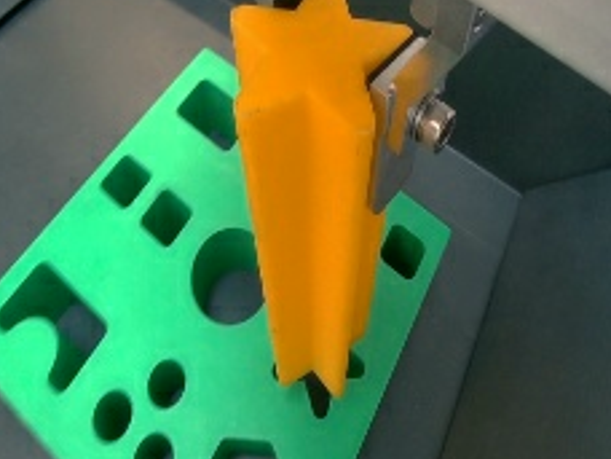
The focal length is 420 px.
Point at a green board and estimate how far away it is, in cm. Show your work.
Position in the image: (105, 339)
Endpoints: (57, 215), (360, 441)
Apparent span = sqrt((360 - 57)**2 + (441 - 215)**2) = 378 px
Real span ~ 22.9 cm
Depth = focal length * real span / apparent span = 420 * 22.9 / 378 = 25.4 cm
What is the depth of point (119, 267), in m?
0.272
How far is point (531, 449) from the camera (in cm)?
24.8
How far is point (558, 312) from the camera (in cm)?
28.6
